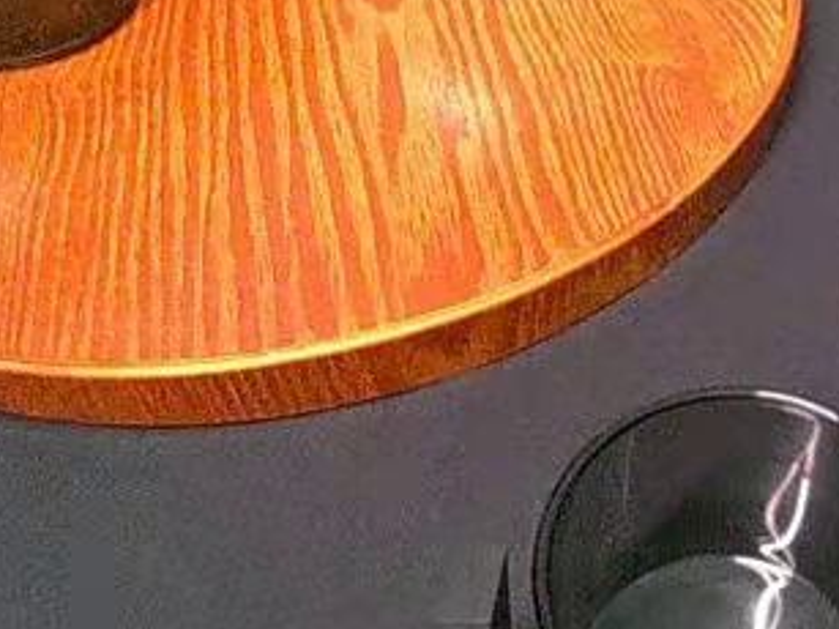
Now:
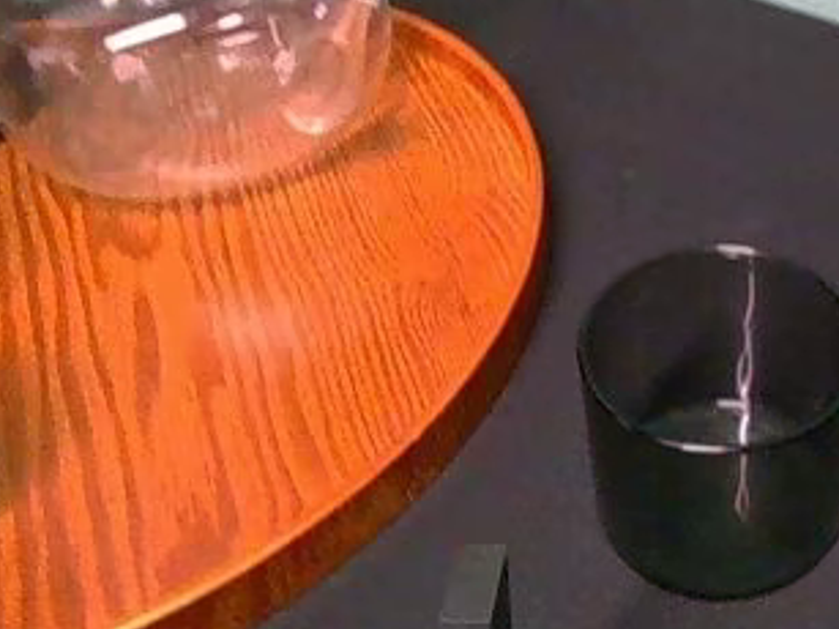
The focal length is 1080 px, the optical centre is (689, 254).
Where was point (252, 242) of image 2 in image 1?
[495, 8]
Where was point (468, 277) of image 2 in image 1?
[714, 72]
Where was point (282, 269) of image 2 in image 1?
[525, 38]
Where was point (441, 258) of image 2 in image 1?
[686, 51]
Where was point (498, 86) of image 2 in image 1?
out of view
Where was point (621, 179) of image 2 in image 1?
out of view
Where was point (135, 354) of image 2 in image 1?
[380, 94]
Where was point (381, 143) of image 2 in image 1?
out of view
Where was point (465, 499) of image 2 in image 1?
[706, 280]
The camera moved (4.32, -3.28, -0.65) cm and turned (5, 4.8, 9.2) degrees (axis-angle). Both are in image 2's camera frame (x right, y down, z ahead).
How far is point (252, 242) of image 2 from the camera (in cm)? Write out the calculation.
In image 1: (495, 8)
Lens distortion: small
Without the rotation = (495, 8) rotated by (-5, -4.8, -9.2) degrees = (374, 143)
Parallax in x = 374 - 252 = 122 px
Pixels from centre = 374 - 689 = -315 px
Depth = (focal length * move right - pixels from centre * move ahead) / parallax = (1080 * 4.32 - (-315) * (-0.65)) / 122 = (4665.6 - 204.75) / 122 = 4460.85 / 122 = 36.6 cm
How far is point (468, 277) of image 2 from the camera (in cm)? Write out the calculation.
In image 1: (714, 72)
Lens distortion: small
Without the rotation = (714, 72) rotated by (-5, -4.8, -9.2) degrees = (602, 173)
Parallax in x = 602 - 468 = 134 px
Pixels from centre = 602 - 689 = -87 px
Depth = (focal length * move right - pixels from centre * move ahead) / parallax = (1080 * 4.32 - (-87) * (-0.65)) / 134 = (4665.6 - 56.55) / 134 = 4609.05 / 134 = 34.4 cm
